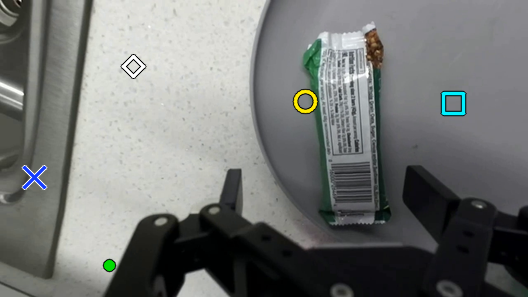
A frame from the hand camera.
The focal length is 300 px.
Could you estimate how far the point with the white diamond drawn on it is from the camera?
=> 22.6 centimetres
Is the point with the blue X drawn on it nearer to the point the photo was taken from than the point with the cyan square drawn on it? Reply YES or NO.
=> NO
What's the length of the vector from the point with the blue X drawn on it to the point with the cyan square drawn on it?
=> 34.8 centimetres
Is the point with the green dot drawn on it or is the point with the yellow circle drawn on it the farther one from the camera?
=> the point with the green dot drawn on it
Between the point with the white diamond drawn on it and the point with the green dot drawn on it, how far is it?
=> 20.6 centimetres
